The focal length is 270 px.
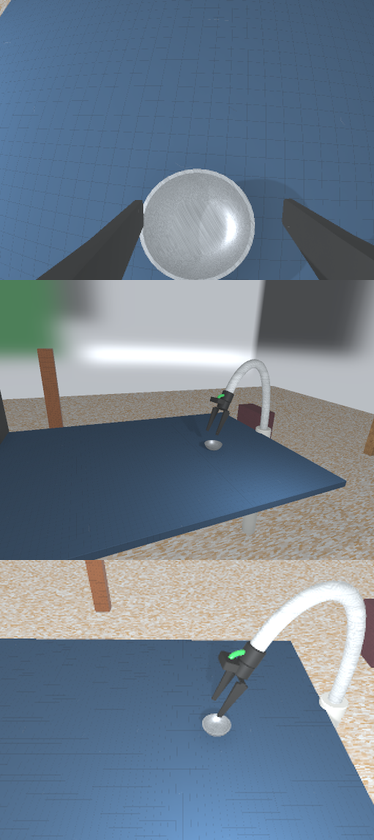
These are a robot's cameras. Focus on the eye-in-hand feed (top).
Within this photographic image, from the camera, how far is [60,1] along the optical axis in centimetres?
37.4

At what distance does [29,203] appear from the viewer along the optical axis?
0.800 feet

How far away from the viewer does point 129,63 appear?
0.292 m

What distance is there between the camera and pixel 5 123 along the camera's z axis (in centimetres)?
29.0

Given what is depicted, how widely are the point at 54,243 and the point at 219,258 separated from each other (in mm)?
160

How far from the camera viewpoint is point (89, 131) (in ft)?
0.871

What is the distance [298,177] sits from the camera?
219 millimetres

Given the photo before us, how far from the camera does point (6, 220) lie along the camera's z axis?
0.240m

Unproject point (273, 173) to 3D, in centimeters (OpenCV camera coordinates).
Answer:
(7.6, 2.9, 22.4)

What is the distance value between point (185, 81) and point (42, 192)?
190mm

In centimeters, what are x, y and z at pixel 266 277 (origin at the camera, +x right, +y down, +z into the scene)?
(6.6, 11.3, 19.1)

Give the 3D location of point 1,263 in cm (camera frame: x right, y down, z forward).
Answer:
(-20.7, 13.4, 22.2)

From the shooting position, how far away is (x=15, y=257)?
0.731 feet

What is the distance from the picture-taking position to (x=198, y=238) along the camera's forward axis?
0.682 feet
